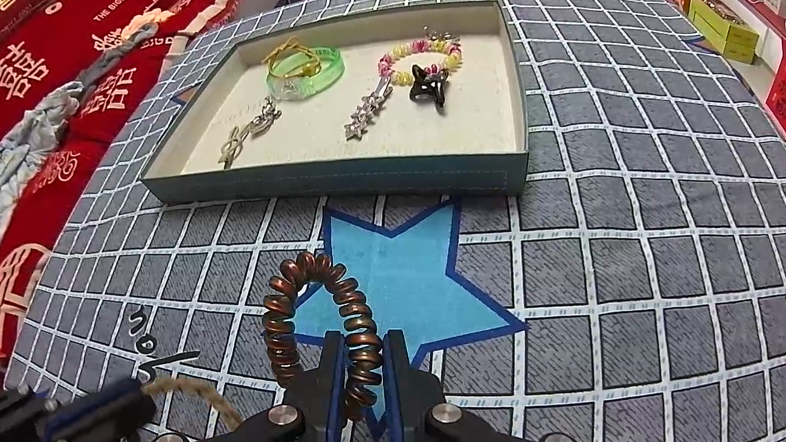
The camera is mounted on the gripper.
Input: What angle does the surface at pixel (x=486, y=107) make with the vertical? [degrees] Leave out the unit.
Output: 88
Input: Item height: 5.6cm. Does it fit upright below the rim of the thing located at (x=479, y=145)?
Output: no
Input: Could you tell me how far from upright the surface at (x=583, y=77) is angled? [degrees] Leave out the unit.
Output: 90
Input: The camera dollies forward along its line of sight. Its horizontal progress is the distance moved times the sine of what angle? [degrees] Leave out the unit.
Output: 37
